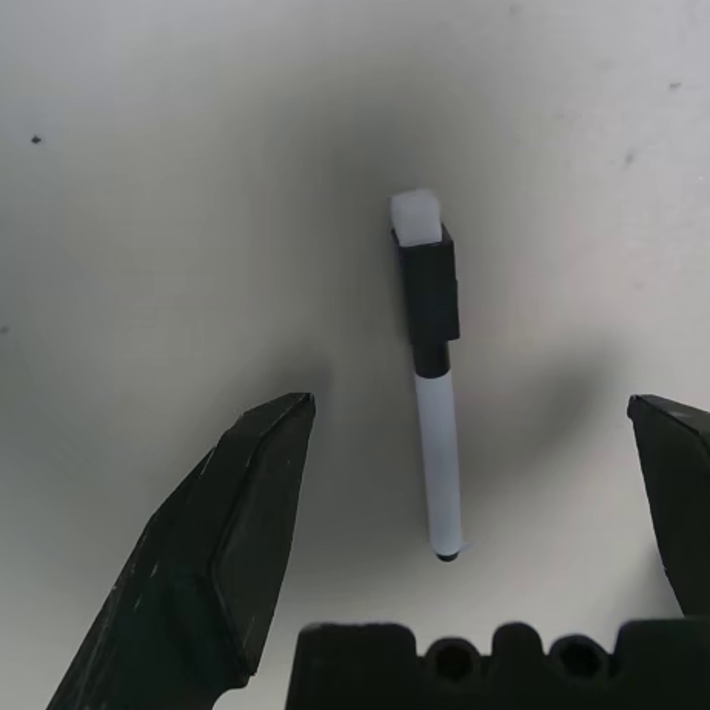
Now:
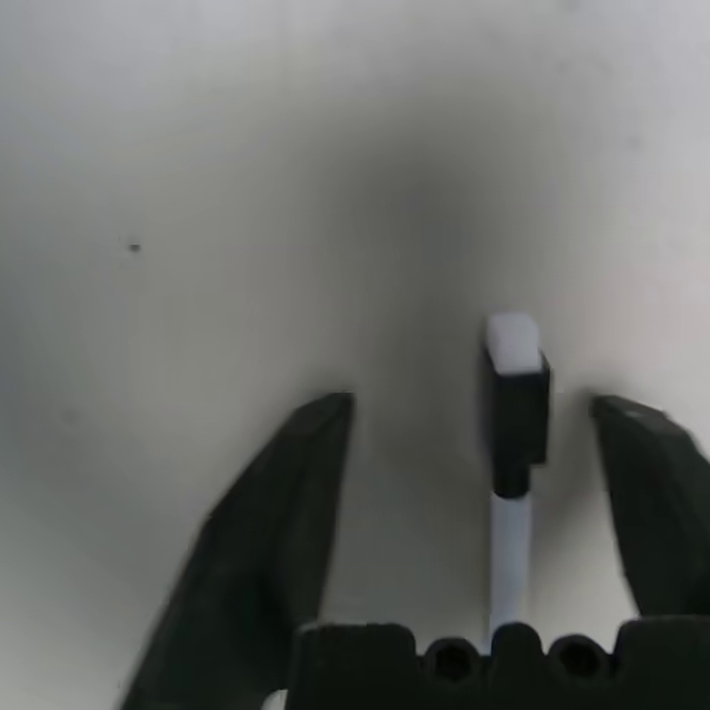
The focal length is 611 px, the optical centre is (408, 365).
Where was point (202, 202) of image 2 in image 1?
[102, 94]
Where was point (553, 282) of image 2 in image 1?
[451, 161]
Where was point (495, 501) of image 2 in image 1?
[419, 383]
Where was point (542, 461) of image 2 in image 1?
[457, 336]
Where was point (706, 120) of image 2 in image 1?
out of view
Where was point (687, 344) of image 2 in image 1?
[585, 217]
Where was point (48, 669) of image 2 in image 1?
[15, 584]
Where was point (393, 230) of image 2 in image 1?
[292, 114]
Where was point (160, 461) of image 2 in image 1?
[96, 364]
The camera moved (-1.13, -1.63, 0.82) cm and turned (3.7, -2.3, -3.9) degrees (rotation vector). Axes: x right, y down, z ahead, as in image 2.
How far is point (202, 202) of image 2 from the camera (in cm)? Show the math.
Same point in image 1: (102, 94)
Lens distortion: small
Without the rotation = (102, 94) rotated by (-3.7, 2.3, 3.9) degrees = (156, 126)
Parallax in y = 126 - 202 = -76 px
Pixels from centre = 126 - 365 = -239 px
Depth = (focal length * move down - pixels from centre * move ahead) / parallax = (611 * (-1.63) - (-239) * 0.82) / (-76) = (-995.93 - (-195.98)) / (-76) = -799.95 / (-76) = 10.5 cm
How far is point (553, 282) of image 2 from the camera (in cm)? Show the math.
Same point in image 1: (451, 161)
Lens distortion: small
Without the rotation = (451, 161) rotated by (-3.7, 2.3, 3.9) degrees = (487, 207)
Parallax in y = 207 - 282 = -75 px
Pixels from centre = 207 - 365 = -158 px
Depth = (focal length * move down - pixels from centre * move ahead) / parallax = (611 * (-1.63) - (-158) * 0.82) / (-75) = (-995.93 - (-129.56)) / (-75) = -866.37 / (-75) = 11.6 cm
